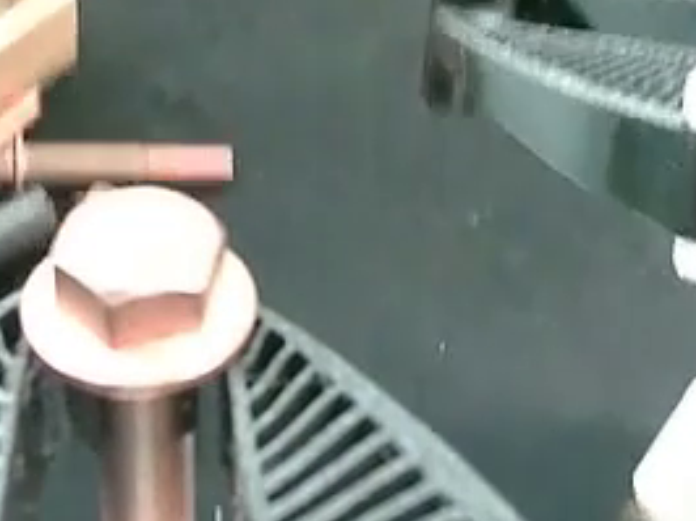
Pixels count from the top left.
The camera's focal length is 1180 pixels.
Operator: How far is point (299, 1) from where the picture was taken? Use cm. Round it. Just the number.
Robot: 46
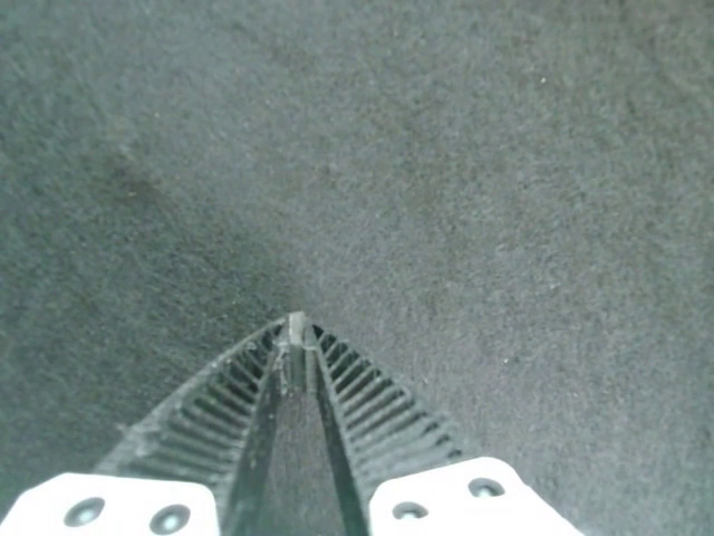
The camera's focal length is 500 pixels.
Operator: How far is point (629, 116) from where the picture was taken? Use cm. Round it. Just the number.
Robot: 20
